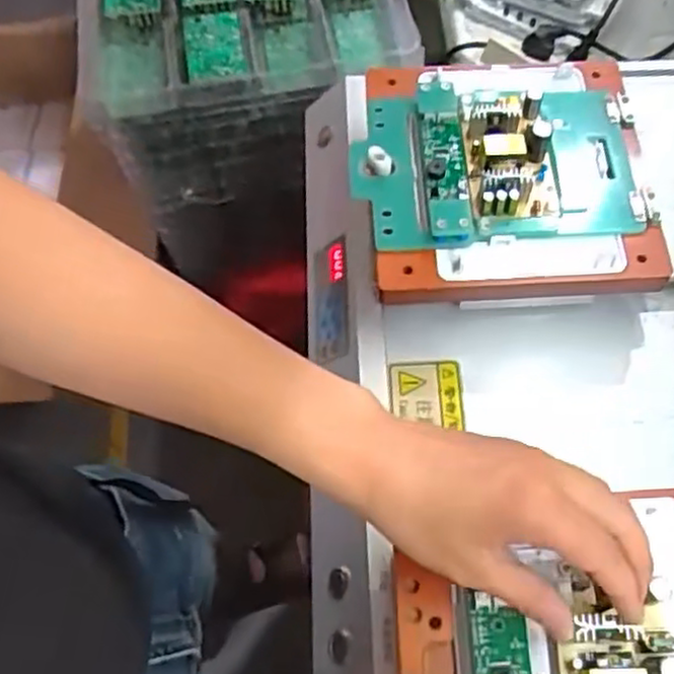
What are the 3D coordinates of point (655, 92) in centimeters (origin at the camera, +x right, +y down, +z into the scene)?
(27.7, -21.2, 61.1)

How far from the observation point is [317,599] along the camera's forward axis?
48.2 cm

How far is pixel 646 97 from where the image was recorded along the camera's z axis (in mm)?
605

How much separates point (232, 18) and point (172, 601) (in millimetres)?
604

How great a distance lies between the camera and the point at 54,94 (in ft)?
5.086

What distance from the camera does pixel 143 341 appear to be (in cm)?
35.4

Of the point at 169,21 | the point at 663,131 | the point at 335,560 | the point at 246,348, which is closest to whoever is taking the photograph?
the point at 246,348

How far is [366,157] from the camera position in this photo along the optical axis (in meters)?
0.515

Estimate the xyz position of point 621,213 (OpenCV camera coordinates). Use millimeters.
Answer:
(197, -85, 486)

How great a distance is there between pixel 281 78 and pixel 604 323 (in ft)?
1.468

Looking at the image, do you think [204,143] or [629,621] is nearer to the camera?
[629,621]

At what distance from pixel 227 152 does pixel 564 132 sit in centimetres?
48.3

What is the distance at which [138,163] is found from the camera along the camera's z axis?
2.913 feet

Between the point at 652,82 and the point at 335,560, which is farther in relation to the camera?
the point at 652,82

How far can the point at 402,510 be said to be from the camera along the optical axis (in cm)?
33.6

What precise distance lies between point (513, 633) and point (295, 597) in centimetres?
102.8

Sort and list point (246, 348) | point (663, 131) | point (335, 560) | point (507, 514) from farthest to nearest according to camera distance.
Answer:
point (663, 131)
point (335, 560)
point (246, 348)
point (507, 514)

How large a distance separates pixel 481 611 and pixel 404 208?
0.269 meters

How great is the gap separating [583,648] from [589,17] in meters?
0.718

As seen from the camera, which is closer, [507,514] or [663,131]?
[507,514]

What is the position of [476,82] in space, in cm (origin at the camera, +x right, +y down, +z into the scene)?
(10.8, -19.6, 55.4)

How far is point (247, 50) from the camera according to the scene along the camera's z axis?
2.702ft

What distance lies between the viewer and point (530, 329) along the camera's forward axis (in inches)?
21.16
